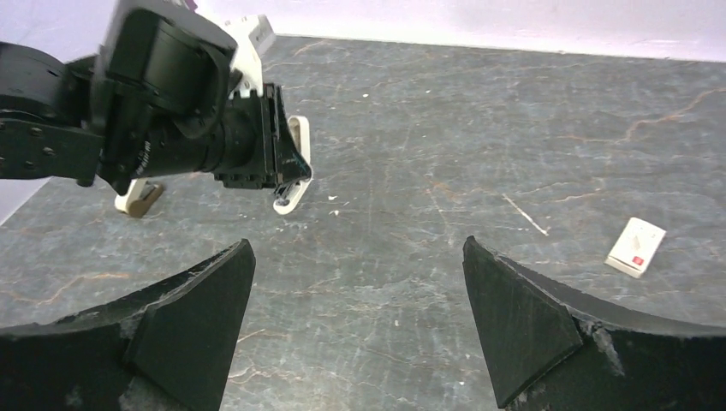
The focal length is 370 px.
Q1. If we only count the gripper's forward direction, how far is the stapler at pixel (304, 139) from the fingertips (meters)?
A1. 0.257m.

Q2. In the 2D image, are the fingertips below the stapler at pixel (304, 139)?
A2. Yes.

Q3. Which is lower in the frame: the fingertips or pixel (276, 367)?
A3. In the frame, pixel (276, 367) appears lower than the fingertips.

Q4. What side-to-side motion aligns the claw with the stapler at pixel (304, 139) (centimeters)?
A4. Roughly 6.6cm left.

